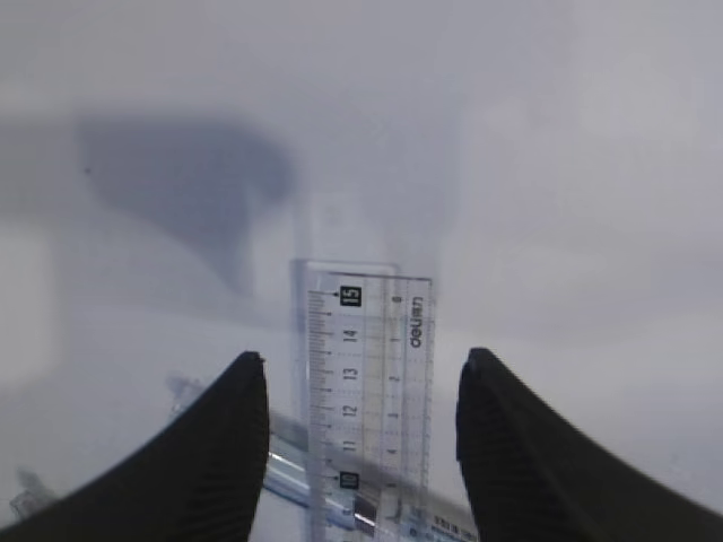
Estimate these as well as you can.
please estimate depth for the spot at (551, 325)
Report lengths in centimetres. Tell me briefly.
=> It's about 14.1 cm away.
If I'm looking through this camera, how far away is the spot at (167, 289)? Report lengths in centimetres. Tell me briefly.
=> Roughly 14.7 cm.
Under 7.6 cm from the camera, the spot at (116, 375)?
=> No.
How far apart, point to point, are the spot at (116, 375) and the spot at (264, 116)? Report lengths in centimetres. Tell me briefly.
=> Somewhere around 8.2 cm.
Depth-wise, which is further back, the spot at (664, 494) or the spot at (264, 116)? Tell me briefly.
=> The spot at (264, 116) is the more distant one.
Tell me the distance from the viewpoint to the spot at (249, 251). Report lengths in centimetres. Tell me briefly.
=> 14.3 cm or so.
